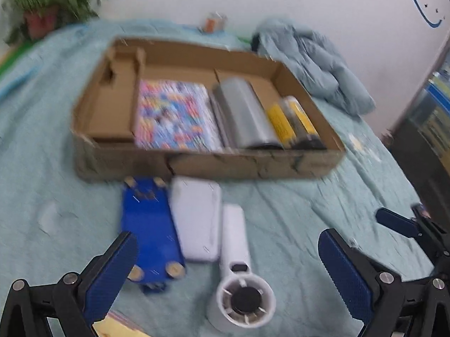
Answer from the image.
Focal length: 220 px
Operator: Could you tell me whether the silver can at pixel [245, 112] would fit into a gap 6 cm wide? Answer yes or no.
Robot: No.
Operator: need distance the blue toy board at pixel [151, 226] to the crumpled blue jacket at pixel [319, 70]
Use a full sentence.
Robot: The direct distance between the blue toy board at pixel [151, 226] and the crumpled blue jacket at pixel [319, 70] works out to 68.8 cm.
Operator: How far apart, point to point, are the cardboard box at pixel [248, 166] and the yellow jar at pixel [292, 121]? Use a full sentence.
Robot: Measured point to point, the cardboard box at pixel [248, 166] and the yellow jar at pixel [292, 121] are 11.7 cm apart.
Operator: Say which is nearer to the lens: the white case at pixel [197, 219] or the silver can at pixel [245, 112]. Use a full sentence.
Robot: Comparing how far the white case at pixel [197, 219] and the silver can at pixel [245, 112] are from the camera, the nearer is the white case.
Operator: Of the blue toy board at pixel [151, 226] and the colourful book at pixel [175, 114], which has the smaller depth? Use a full sentence.
Robot: Checking the blue toy board at pixel [151, 226] against the colourful book at pixel [175, 114], the one with less depth is the blue toy board.
Operator: What's the distance between the colourful book at pixel [175, 114] and the white hair dryer at pixel [238, 279]? Use a full sentence.
Robot: A string stretched from the colourful book at pixel [175, 114] to the white hair dryer at pixel [238, 279] would measure 26.6 cm.
Operator: Between the white hair dryer at pixel [238, 279] and the cardboard box at pixel [248, 166], which is at greater depth? Use a full sentence.
Robot: Of the white hair dryer at pixel [238, 279] and the cardboard box at pixel [248, 166], the more remote from the camera is the cardboard box.
